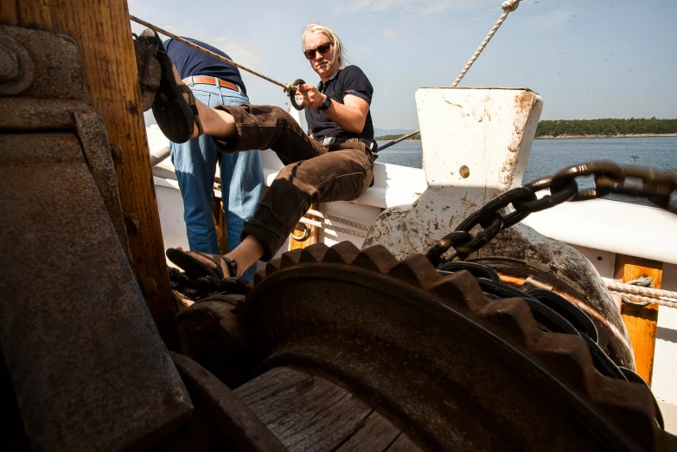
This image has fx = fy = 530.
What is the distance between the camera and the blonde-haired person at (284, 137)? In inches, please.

It's about 87.1in away.

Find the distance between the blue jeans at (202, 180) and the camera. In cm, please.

Looks like 250.5cm.

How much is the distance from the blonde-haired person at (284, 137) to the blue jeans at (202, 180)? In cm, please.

53.2cm

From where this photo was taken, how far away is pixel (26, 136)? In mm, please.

Looks like 901mm.

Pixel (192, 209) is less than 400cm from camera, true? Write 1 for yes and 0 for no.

1

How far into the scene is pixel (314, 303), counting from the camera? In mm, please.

1040mm, roughly.

